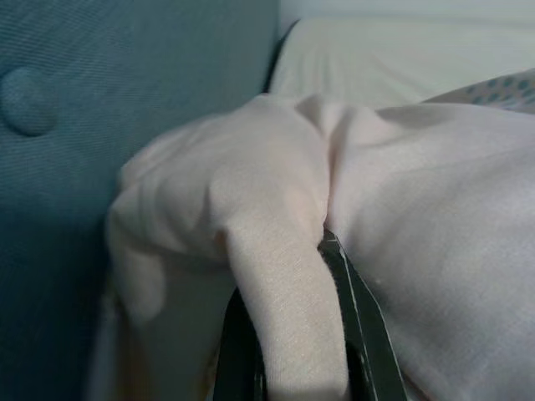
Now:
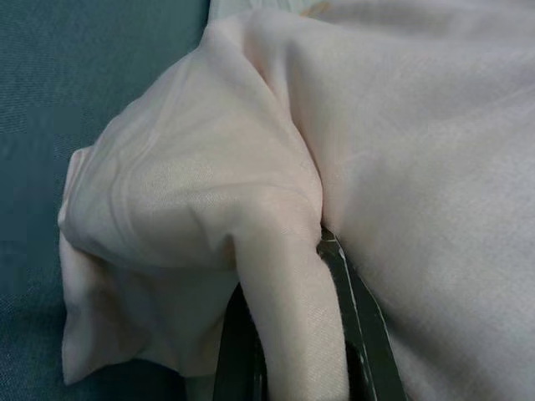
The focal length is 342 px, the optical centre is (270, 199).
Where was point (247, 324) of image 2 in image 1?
on the gripper
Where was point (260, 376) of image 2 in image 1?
on the gripper
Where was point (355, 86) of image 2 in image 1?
hidden
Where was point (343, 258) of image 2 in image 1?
on the gripper
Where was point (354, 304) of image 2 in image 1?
on the gripper
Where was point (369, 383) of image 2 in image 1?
on the gripper
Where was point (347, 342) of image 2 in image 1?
on the gripper
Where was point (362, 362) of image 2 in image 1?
on the gripper
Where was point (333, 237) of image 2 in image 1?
on the gripper
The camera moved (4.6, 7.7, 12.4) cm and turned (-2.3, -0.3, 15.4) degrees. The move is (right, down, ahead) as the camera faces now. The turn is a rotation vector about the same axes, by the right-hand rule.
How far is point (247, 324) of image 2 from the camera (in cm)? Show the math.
In image 1: it moves with the camera, so can't triangulate
Depth by eye ≈ 6.8 cm
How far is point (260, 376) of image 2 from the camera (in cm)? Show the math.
In image 1: it moves with the camera, so can't triangulate
Depth by eye ≈ 6.3 cm
